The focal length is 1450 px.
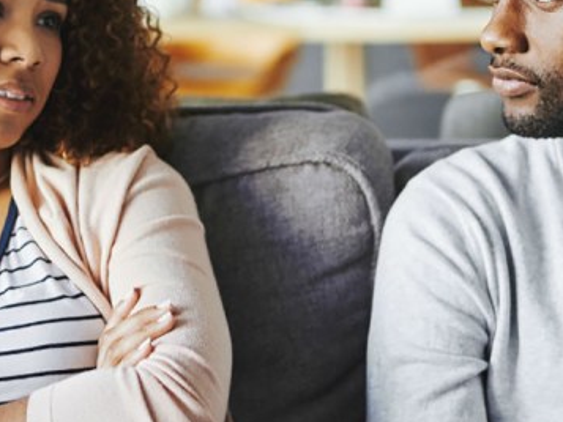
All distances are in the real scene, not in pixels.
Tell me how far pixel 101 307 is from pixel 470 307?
1.21 ft

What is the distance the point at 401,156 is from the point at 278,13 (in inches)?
121

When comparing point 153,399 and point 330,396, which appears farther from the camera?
point 330,396

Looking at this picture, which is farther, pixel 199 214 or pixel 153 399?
pixel 199 214

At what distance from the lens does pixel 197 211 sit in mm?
1639

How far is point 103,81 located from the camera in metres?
1.64

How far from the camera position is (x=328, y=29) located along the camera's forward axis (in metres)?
4.60

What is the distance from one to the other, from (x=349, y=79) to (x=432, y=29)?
1.41ft

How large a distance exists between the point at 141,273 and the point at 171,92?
1.18ft

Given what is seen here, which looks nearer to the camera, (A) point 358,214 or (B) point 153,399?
(B) point 153,399

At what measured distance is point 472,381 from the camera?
55.8 inches

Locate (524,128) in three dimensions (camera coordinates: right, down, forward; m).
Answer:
(0.25, -0.09, 1.49)

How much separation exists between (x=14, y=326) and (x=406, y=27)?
325 centimetres

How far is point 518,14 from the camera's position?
1509 millimetres

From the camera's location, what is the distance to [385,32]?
4555mm

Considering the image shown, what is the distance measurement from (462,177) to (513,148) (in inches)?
3.1

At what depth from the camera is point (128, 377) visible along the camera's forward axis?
1331 mm

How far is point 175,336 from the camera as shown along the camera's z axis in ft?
4.51

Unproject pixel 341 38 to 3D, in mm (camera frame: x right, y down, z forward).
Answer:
(190, -546, 4594)

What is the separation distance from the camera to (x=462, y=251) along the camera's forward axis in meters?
1.47

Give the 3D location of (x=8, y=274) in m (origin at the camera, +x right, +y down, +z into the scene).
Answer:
(-0.28, 0.06, 1.47)
